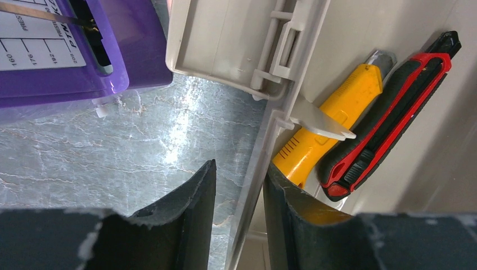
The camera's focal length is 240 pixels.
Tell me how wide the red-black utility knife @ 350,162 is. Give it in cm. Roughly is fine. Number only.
3
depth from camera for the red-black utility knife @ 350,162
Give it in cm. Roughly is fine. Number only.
19
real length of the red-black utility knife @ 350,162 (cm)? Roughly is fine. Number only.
15
